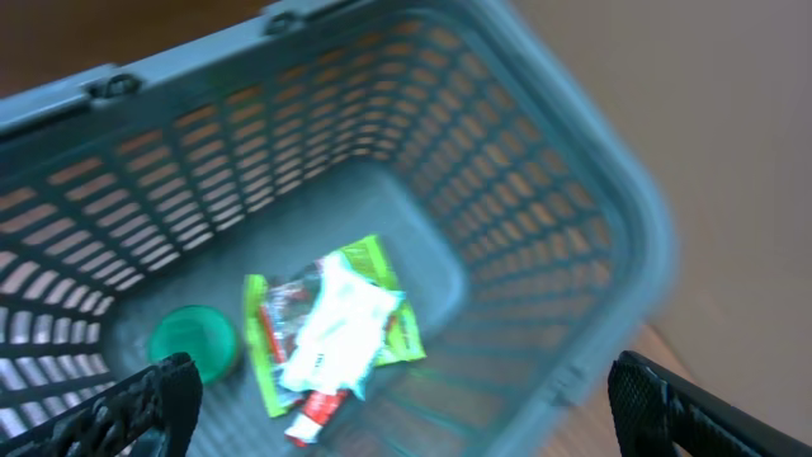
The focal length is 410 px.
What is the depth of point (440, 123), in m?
0.42
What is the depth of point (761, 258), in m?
0.44
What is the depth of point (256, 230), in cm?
45.8
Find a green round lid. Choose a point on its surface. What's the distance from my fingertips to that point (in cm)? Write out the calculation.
Where the fingertips would meet: pixel (402, 375), depth ≈ 9.5 cm
Green round lid: pixel (193, 340), depth ≈ 33.0 cm
Ahead = object depth - fingertip depth = 33.0 - 9.5 = 23.5 cm
Right of the fingertips ≈ -17.1 cm
Down from the fingertips ≈ 5.6 cm
Total distance = √(ahead² + right² + down²) = √(23.5² + (-17.1)² + 5.6²) = 29.6 cm
